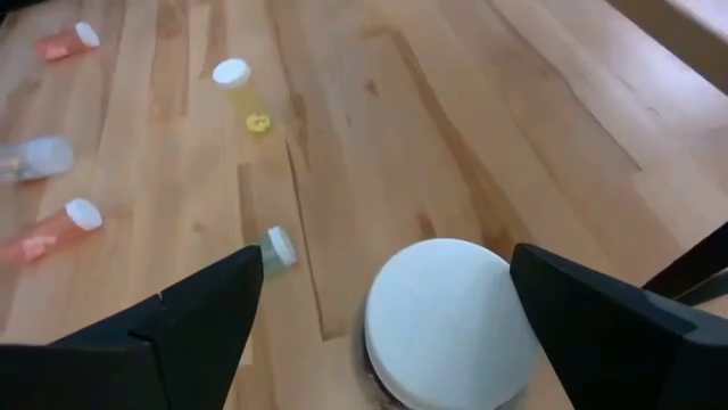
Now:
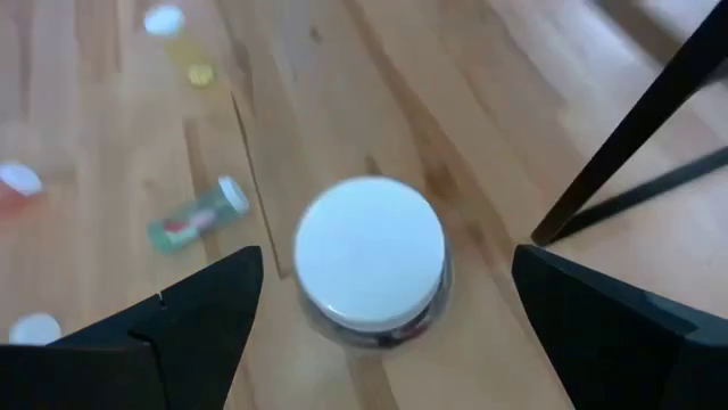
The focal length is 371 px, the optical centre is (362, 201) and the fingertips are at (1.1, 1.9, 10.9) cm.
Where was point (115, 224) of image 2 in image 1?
[164, 266]
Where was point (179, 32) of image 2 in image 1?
[244, 83]
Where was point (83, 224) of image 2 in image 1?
[134, 263]
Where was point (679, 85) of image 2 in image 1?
out of view
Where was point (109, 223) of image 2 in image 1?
[158, 264]
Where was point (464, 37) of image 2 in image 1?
[524, 93]
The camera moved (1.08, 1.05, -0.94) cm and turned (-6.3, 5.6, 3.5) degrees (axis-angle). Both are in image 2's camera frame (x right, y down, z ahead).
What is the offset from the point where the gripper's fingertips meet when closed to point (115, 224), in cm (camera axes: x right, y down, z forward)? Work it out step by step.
In image 1: (164, 266)
Lens distortion: small
Corrected for the turn = (164, 266) rotated by (6.3, -5.6, -3.5) degrees = (122, 241)
Shift in y = 241 - 224 = 17 px
Pixels from centre = 241 - 201 = 40 px
Depth = (focal length * move down - pixels from centre * move ahead) / shift = (371 * 1.05 - 40 * (-0.94)) / 17 = (389.55 - (-37.6)) / 17 = 427.15 / 17 = 25.1 cm
Right of the camera: about -16.9 cm
Down from the camera: about 1.6 cm
From the fingertips = (right, down, depth) - fingertips = (-16.9, 1.6, 25.1) - (1.1, 1.9, 10.9) = (-18.0, -0.3, 14.2) cm
Between the fingers? no
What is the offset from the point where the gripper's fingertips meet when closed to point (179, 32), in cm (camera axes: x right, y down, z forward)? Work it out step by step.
In image 1: (244, 83)
Lens distortion: small
Corrected for the turn = (244, 83) rotated by (6.3, -5.6, -3.5) degrees = (188, 40)
Shift in x = 188 - 179 = 9 px, too small to triangulate
Estimated depth: about 25.8 cm
Right of the camera: about -12.9 cm
Down from the camera: about -11.9 cm
From the fingertips = (right, down, depth) - fingertips = (-12.9, -11.9, 25.8) - (1.1, 1.9, 10.9) = (-14.0, -13.8, 14.9) cm
Between the fingers? no
